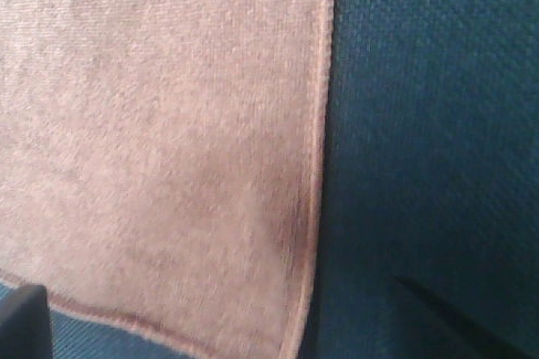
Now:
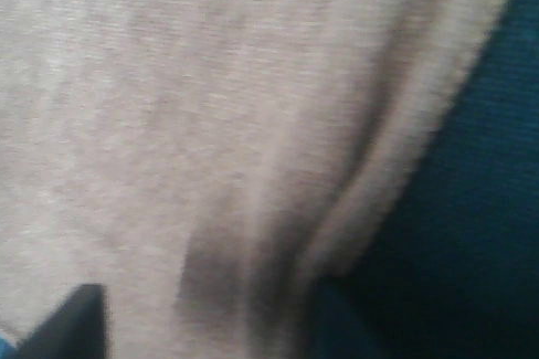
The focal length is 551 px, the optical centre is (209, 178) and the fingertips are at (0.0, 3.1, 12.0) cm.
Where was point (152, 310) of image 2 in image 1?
[107, 215]
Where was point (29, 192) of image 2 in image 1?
[4, 154]
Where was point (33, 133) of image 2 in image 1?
[4, 104]
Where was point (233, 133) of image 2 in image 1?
[148, 69]
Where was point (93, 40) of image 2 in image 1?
[45, 23]
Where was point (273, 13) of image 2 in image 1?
out of view
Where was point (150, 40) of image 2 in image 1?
[86, 14]
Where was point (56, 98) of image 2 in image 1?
[21, 73]
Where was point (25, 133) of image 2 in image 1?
out of view
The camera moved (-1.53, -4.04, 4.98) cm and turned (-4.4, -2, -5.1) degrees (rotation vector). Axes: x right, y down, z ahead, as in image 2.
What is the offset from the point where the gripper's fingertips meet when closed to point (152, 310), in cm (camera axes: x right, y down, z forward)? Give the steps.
Same point in image 1: (107, 215)
Lens distortion: small
With the camera's turn undone = (107, 215) rotated by (4.4, 2, 5.1) degrees = (126, 164)
Shift in y = 164 - 310 = -146 px
Pixels from centre = 164 - 178 = -14 px
Depth = (focal length * move down - pixels from centre * move ahead) / shift = (551 * (-4.04) - (-14) * 4.98) / (-146) = (-2226.04 - (-69.72)) / (-146) = -2156.32 / (-146) = 14.8 cm
Right of the camera = (x - centre x) * depth / focal length = (152 - 209) * 14.8 / 551 = -1.5 cm
Down from the camera = (y - centre y) * depth / focal length = (310 - 178) * 14.8 / 551 = 3.5 cm
Offset = (right, down, depth) - fingertips = (-1.5, 3.5, 14.8) - (0.0, 3.1, 12.0) = (-1.5, 0.4, 2.8) cm
Between the fingers? no
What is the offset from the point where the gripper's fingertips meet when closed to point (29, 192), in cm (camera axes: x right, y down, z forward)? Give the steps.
Same point in image 1: (4, 154)
Lens distortion: small
With the camera's turn undone = (4, 154) rotated by (4.4, 2, 5.1) degrees = (29, 95)
Shift in y = 95 - 192 = -97 px
Pixels from centre = 95 - 178 = -83 px
Depth = (focal length * move down - pixels from centre * move ahead) / shift = (551 * (-4.04) - (-83) * 4.98) / (-97) = (-2226.04 - (-413.34)) / (-97) = -1812.7 / (-97) = 18.7 cm
Right of the camera = (x - centre x) * depth / focal length = (29 - 209) * 18.7 / 551 = -6.1 cm
Down from the camera = (y - centre y) * depth / focal length = (192 - 178) * 18.7 / 551 = 0.5 cm
Offset = (right, down, depth) - fingertips = (-6.1, 0.5, 18.7) - (0.0, 3.1, 12.0) = (-6.1, -2.6, 6.7) cm
Between the fingers? no
